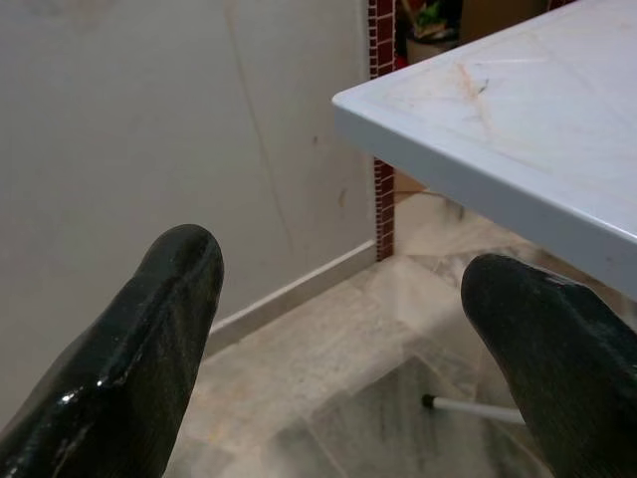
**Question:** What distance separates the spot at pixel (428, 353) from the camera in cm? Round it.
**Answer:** The spot at pixel (428, 353) sits about 101 centimeters away.

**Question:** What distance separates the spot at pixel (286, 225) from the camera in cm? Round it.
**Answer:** The spot at pixel (286, 225) sits about 103 centimeters away.

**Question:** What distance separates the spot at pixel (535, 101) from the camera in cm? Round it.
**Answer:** The spot at pixel (535, 101) sits about 40 centimeters away.

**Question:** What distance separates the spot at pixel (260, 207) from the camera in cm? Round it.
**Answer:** The spot at pixel (260, 207) sits about 96 centimeters away.

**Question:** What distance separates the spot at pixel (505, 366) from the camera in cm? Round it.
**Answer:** The spot at pixel (505, 366) sits about 9 centimeters away.

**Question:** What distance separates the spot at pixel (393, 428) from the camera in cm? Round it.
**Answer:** The spot at pixel (393, 428) sits about 88 centimeters away.

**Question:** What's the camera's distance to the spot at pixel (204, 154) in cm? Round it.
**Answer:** Close to 84 centimeters.

